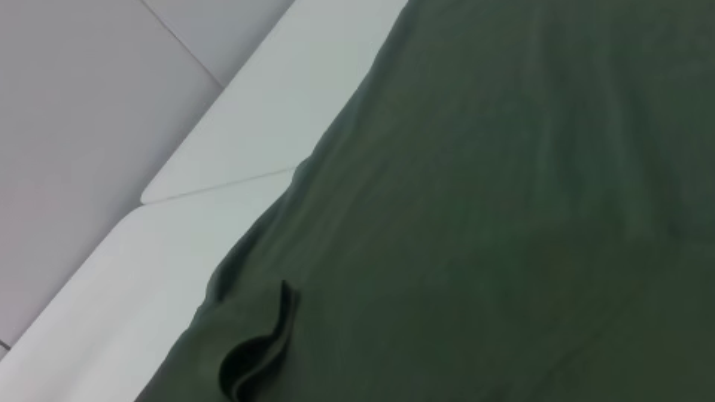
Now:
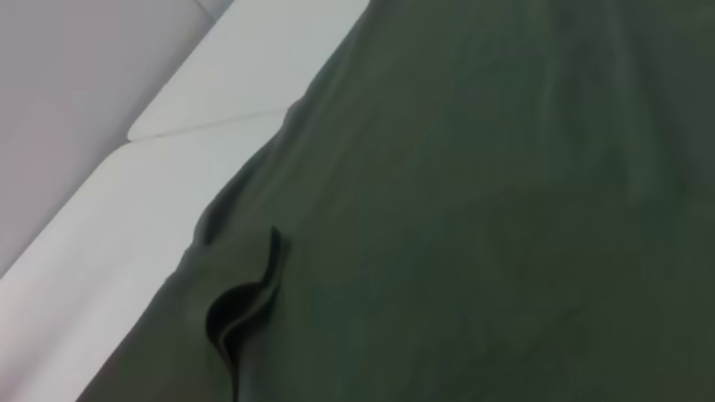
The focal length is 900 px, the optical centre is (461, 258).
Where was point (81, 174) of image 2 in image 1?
[94, 237]
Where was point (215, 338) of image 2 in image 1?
[228, 391]
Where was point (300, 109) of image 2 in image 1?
[308, 167]
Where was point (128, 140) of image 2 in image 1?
[141, 203]
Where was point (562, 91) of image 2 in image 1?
[560, 144]
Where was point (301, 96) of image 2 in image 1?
[309, 154]
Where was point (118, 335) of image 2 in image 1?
[132, 392]
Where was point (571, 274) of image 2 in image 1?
[573, 318]
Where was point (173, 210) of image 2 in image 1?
[185, 269]
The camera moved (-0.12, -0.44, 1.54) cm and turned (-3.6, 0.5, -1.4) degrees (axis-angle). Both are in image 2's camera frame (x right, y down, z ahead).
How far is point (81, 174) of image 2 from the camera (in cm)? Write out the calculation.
Match in image 1: (94, 237)
Lens distortion: small
Without the rotation = (94, 237) rotated by (3.6, -0.5, 1.4) degrees = (85, 171)
Shift in x = 85 - 81 = 4 px, too small to triangulate
Depth by eye ≈ 96.6 cm
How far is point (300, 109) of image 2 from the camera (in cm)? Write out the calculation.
Match in image 1: (308, 167)
Lens distortion: small
Without the rotation = (308, 167) rotated by (3.6, -0.5, 1.4) degrees = (302, 105)
Shift in y = 105 - 109 = -4 px, too small to triangulate
Depth by eye ≈ 72.4 cm
